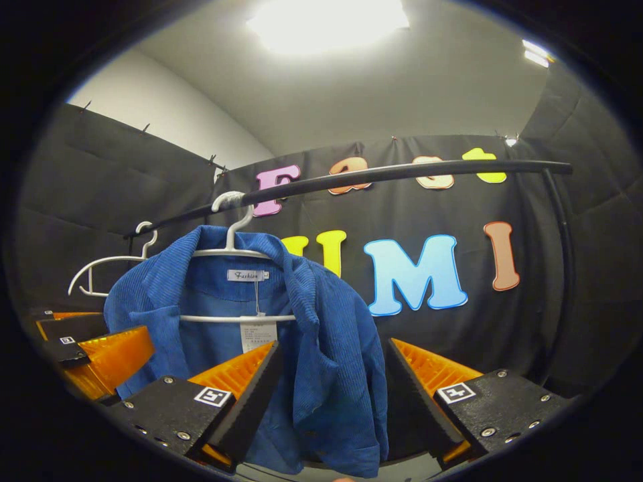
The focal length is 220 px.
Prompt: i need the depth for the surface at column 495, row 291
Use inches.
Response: It's about 22.8 inches away.

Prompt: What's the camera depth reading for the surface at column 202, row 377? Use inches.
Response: The camera is 3.1 inches from the surface at column 202, row 377.

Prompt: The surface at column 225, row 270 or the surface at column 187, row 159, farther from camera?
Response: The surface at column 187, row 159, by depth.

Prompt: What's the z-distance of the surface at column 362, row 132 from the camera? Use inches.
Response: The surface at column 362, row 132 sits about 89.2 inches away.

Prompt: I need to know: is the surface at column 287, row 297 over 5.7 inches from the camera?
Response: Yes

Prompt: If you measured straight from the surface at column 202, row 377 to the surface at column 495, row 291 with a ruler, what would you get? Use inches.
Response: Just about 34.3 inches.

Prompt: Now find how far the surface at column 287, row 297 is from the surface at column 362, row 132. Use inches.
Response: That's roughly 101.9 inches.

